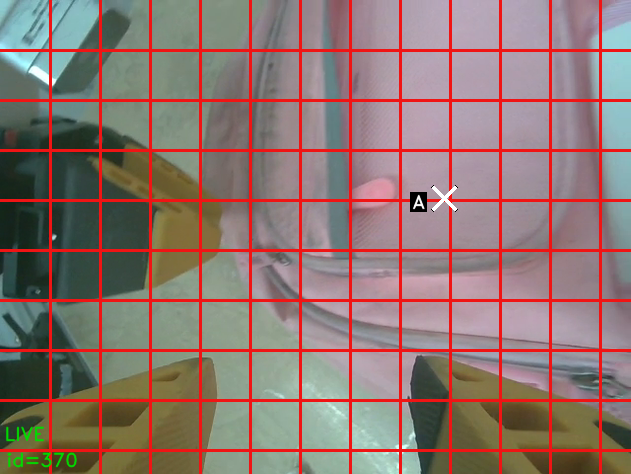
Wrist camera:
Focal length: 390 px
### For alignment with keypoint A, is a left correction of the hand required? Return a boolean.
False

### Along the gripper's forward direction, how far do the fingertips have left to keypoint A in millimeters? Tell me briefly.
Close to 94 mm.

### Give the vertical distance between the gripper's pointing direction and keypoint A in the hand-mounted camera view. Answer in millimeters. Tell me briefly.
Just 9 mm up.

